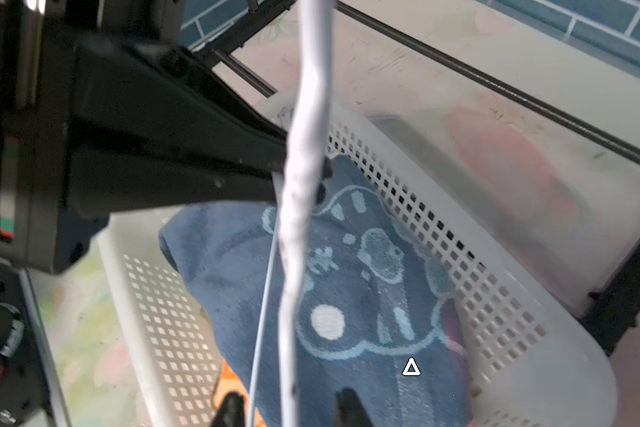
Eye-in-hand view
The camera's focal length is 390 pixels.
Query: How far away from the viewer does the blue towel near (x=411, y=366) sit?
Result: 28.4 cm
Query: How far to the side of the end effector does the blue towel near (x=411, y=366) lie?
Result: Right 9.4 cm
